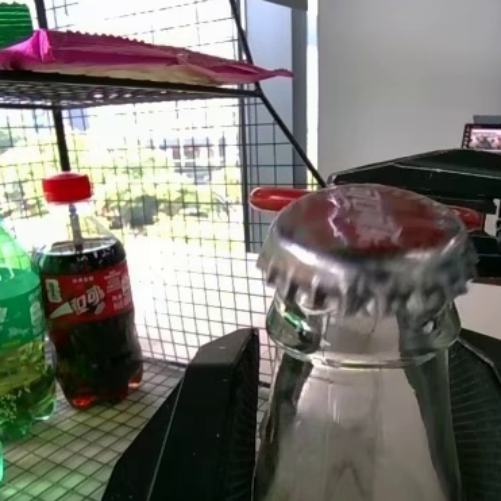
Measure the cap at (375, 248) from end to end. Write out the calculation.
Actual size ≈ 3.1 cm
Edge pixels: (260, 253), (469, 245)
Size in pixels = sqrt((469 - 260)^2 + (253 - 245)^2) = 209 px
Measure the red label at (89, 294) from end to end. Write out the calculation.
Actual size ≈ 5.3 cm
Edge pixels: (45, 301), (130, 288)
Size in pixels = sqrt((130 - 45)^2 + (301 - 288)^2) = 86 px
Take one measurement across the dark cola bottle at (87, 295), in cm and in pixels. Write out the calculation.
Actual size ≈ 15.4 cm
Edge pixels: (64, 172), (107, 401)
Size in pixels = sqrt((107 - 64)^2 + (401 - 172)^2) = 233 px
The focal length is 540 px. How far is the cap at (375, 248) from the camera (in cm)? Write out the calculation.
Depth = focal length * actual size / size in pixels = 540 * 3.1 / 209 = 8.0 cm
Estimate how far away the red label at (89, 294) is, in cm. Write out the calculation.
Depth = focal length * actual size / size in pixels = 540 * 5.3 / 86 = 33.3 cm
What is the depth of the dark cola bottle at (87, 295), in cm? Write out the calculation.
Depth = focal length * actual size / size in pixels = 540 * 15.4 / 233 = 35.7 cm
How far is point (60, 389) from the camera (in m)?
0.388
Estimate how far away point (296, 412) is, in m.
0.083
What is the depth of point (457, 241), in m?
0.076
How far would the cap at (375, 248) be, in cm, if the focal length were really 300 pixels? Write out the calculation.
Depth = focal length * actual size / size in pixels = 300 * 3.1 / 209 = 4.4 cm
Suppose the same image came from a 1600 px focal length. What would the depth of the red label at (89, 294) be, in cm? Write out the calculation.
Depth = focal length * actual size / size in pixels = 1600 * 5.3 / 86 = 98.6 cm
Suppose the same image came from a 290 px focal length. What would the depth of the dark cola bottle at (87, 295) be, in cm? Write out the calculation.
Depth = focal length * actual size / size in pixels = 290 * 15.4 / 233 = 19.2 cm
